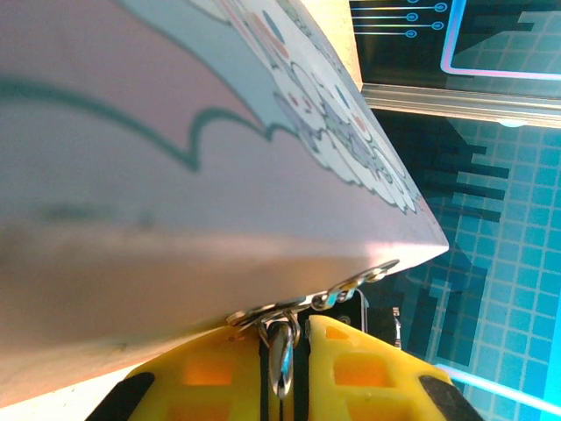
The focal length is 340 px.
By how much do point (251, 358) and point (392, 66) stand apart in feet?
2.289

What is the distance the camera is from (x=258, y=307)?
0.072m

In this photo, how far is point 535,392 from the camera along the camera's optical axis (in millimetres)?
549

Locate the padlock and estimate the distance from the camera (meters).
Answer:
(281,350), 0.062 meters

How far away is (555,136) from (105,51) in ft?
2.604

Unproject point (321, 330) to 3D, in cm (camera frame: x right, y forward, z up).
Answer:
(1.0, 8.0, -2.8)

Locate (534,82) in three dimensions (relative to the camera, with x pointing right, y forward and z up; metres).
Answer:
(0.444, 0.590, 0.222)

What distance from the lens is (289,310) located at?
0.080 meters

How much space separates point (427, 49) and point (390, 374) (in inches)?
25.63

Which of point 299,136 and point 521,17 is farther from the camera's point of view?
point 521,17

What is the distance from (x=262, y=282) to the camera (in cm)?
6.0

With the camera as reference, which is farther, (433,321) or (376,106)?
(376,106)

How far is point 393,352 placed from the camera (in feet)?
0.229

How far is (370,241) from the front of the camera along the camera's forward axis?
0.076m

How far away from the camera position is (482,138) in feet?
2.178

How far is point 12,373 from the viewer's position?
47 millimetres

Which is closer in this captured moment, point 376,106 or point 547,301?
point 547,301

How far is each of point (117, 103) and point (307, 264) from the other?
4.0 cm
